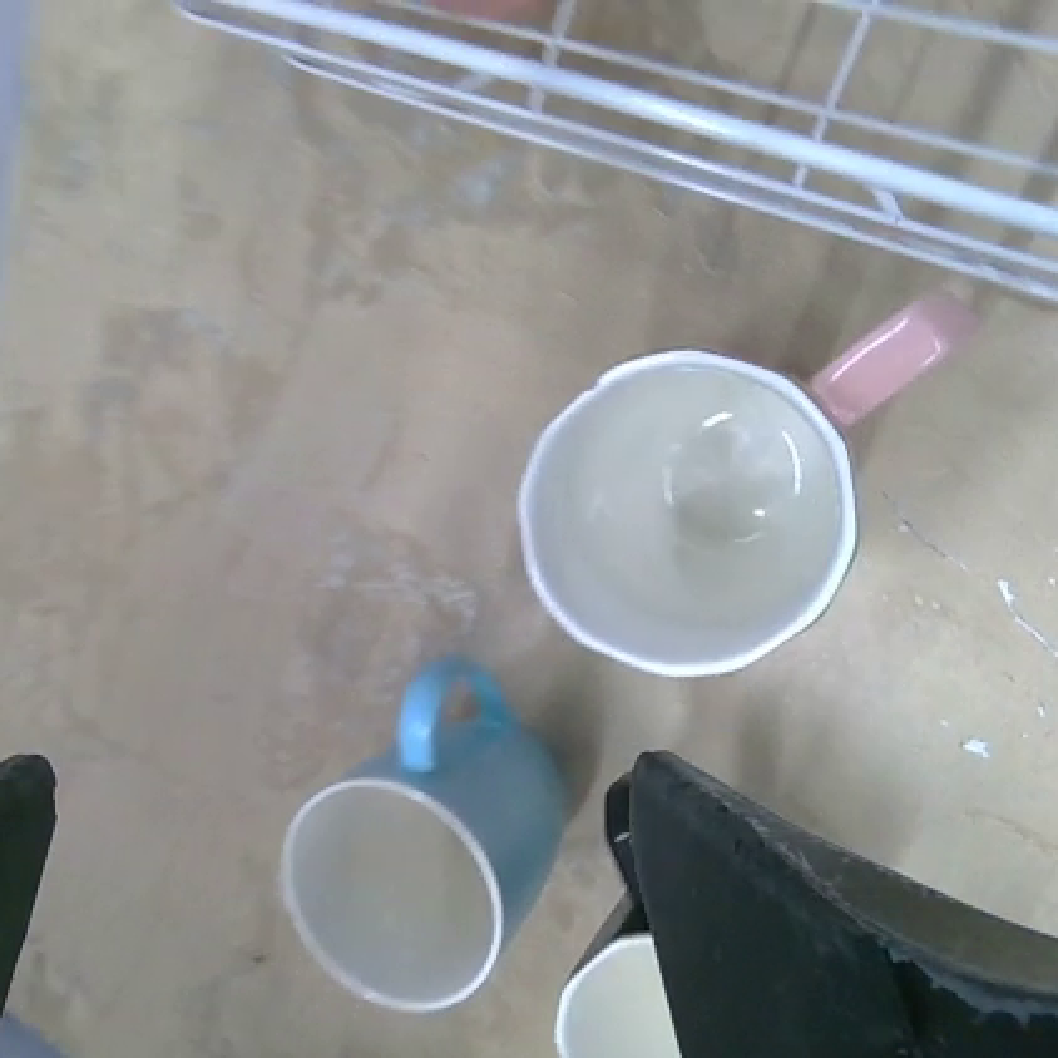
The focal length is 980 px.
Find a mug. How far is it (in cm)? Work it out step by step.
Pixel: (417, 863)
Opposite edges: (326, 971), (532, 735)
Size in pixels = sqrt((532 - 326)**2 + (971 - 735)**2) = 313 px
Real size ~ 11.5 cm
Distance from the camera = focal length * real size / size in pixels = 980 * 11.5 / 313 = 36.0 cm
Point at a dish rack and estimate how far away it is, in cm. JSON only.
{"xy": [1001, 151], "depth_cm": 28.9}
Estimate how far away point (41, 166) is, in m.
0.45
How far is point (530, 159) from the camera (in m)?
0.35
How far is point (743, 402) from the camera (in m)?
0.34
